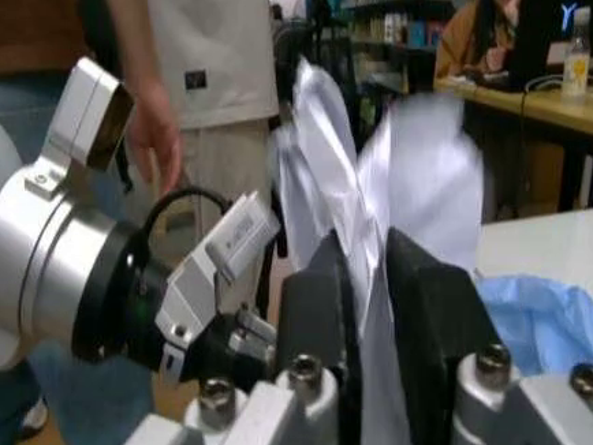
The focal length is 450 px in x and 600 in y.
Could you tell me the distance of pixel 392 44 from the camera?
9.938ft

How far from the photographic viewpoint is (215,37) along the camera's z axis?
0.981 meters

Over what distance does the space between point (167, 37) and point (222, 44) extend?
0.388 feet

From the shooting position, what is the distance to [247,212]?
28.1cm

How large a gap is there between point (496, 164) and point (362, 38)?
2.095 metres

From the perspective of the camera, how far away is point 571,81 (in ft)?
4.053

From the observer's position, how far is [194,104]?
1.006 m

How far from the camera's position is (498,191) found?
6.238ft

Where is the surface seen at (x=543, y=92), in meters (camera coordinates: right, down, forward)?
(0.818, -0.324, 1.442)

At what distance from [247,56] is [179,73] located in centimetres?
15.2

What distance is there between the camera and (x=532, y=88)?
1.501m

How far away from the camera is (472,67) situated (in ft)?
6.171

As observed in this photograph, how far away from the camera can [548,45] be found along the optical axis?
1.450 meters

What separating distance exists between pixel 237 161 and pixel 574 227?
708 millimetres

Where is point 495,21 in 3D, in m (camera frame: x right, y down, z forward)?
(0.857, -0.648, 1.897)

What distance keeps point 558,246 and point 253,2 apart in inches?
28.89

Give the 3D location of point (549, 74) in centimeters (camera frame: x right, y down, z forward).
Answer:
(87.1, -38.1, 149.4)
